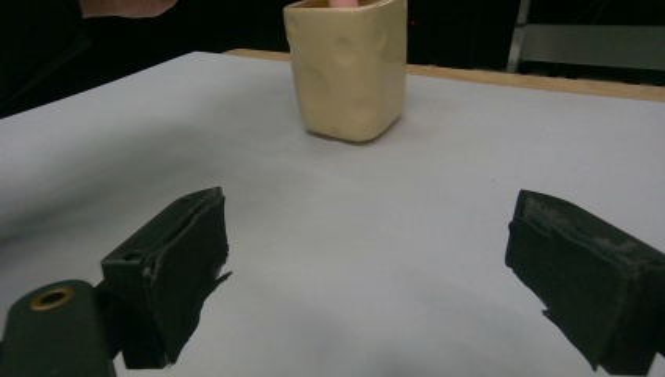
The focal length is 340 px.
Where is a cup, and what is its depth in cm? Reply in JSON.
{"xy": [347, 41], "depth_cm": 24.8}
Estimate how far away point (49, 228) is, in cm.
25.4
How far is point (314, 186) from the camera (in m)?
0.262
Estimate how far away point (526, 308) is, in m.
0.164
